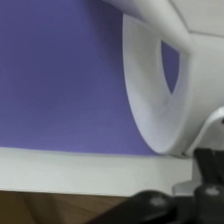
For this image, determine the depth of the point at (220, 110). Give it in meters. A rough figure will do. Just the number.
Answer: 0.15
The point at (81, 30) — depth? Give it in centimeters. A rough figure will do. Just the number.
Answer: 31
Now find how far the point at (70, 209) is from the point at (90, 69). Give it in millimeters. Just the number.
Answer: 1015
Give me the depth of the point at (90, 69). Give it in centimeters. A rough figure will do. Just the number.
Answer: 32
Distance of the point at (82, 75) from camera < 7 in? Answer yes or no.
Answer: no
